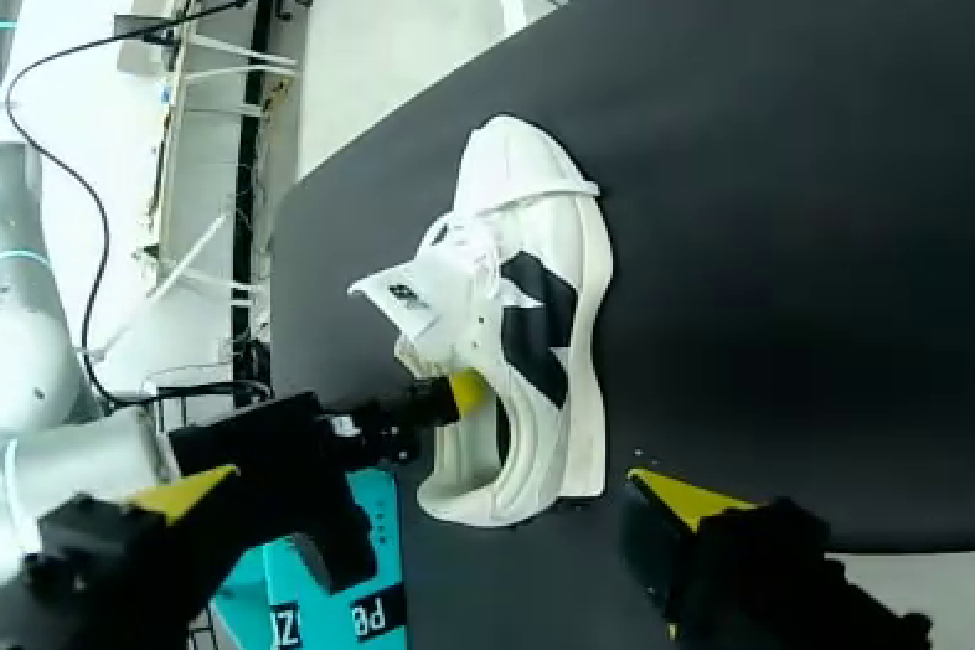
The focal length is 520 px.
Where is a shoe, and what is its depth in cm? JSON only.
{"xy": [499, 293], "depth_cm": 32.8}
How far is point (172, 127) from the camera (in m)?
2.636
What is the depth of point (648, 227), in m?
0.319
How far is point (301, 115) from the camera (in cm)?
283.2
